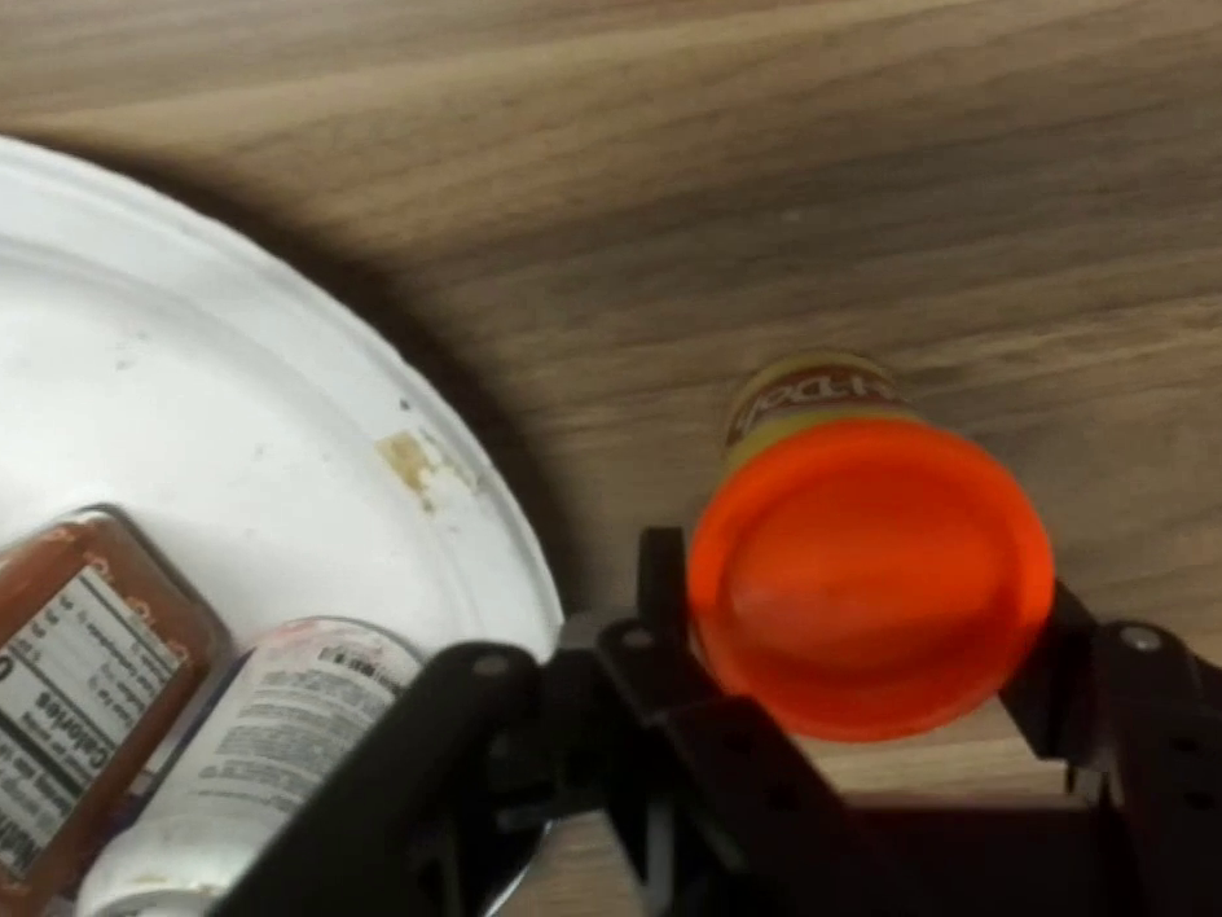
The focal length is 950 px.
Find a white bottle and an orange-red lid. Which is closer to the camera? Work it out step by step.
White bottle: at (317, 681), depth ≈ 18.4 cm
Orange-red lid: at (869, 558), depth ≈ 13.4 cm
Compare the depths: 13.4 < 18.4
Answer: orange-red lid
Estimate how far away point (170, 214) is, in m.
0.15
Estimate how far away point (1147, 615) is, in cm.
20.1
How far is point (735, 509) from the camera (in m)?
0.13
